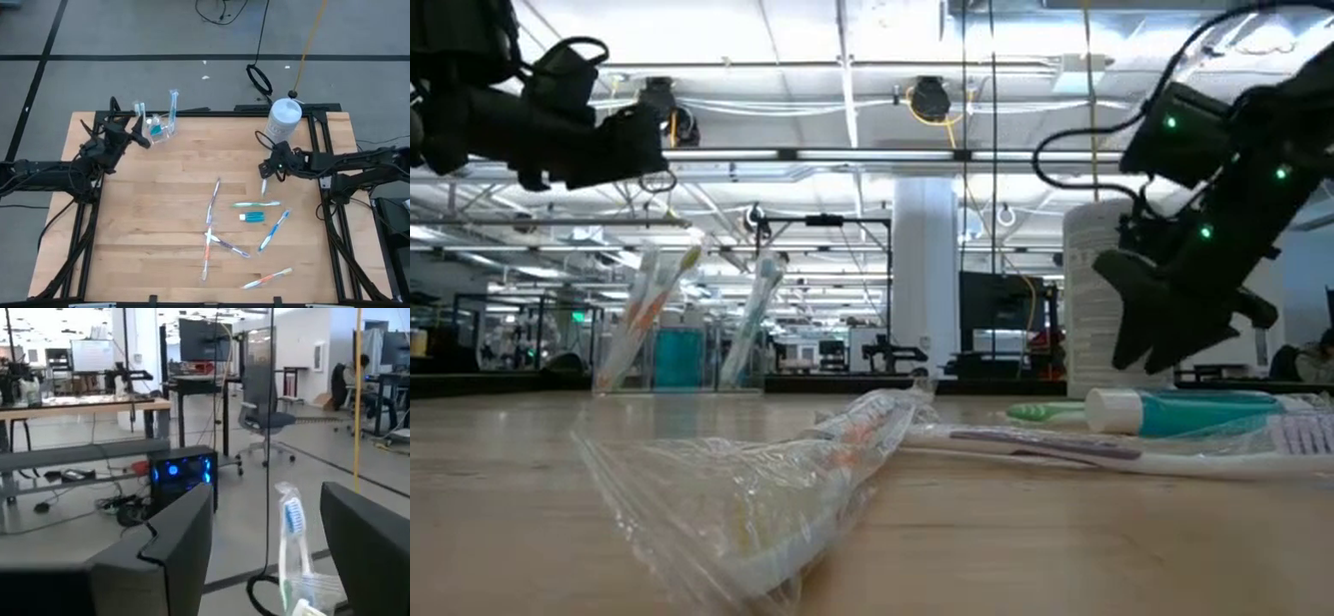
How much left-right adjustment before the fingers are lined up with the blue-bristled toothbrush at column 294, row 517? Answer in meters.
right: 0.039
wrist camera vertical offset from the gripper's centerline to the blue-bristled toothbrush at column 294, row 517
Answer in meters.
down: 0.106
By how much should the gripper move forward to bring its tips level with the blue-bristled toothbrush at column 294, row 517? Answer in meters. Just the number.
0.144
